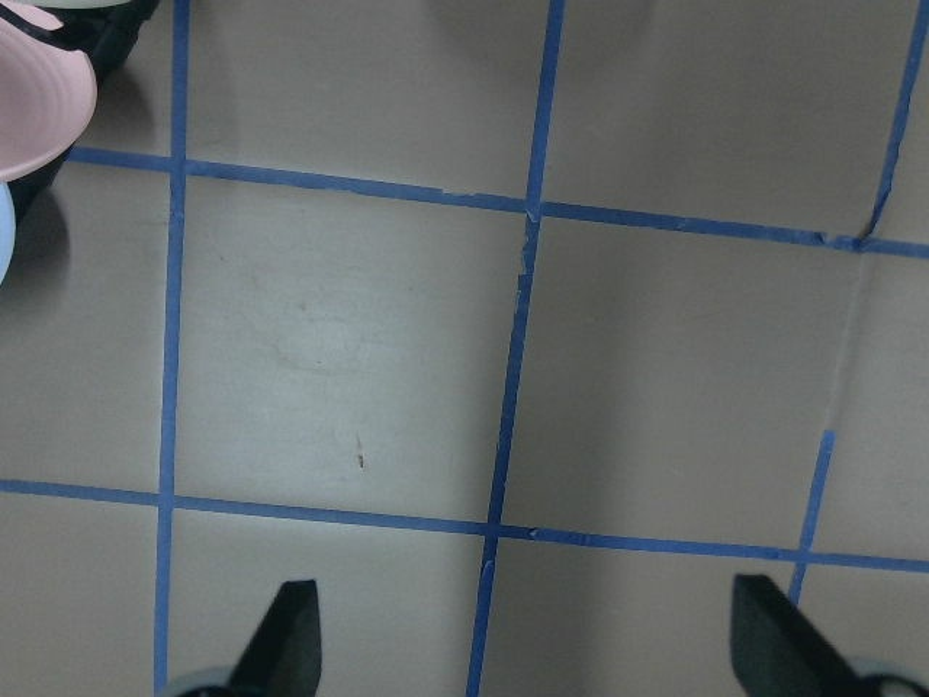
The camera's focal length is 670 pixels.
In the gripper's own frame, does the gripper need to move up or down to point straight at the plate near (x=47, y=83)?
up
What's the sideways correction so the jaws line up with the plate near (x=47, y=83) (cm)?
left: 26.6
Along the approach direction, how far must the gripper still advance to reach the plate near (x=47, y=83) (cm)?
26.0
